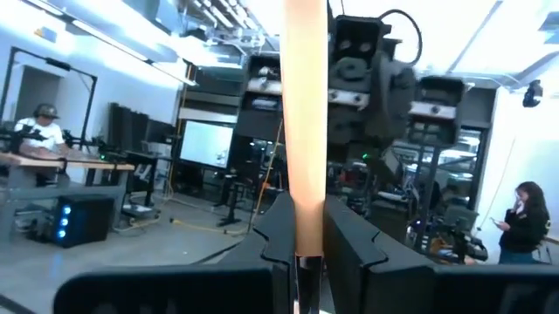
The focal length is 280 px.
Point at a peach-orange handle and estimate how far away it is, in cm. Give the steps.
Position in the image: (305, 113)
Edge pixels: (285, 129), (327, 129)
Span in the image = 327 − 285 = 42 px
Real span ≈ 1.5 cm
Distance = focal length × real span / span in the image = 280 × 1.5 / 42 = 10.0 cm
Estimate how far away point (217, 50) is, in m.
4.537
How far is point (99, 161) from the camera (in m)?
3.095
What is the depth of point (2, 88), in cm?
327.7
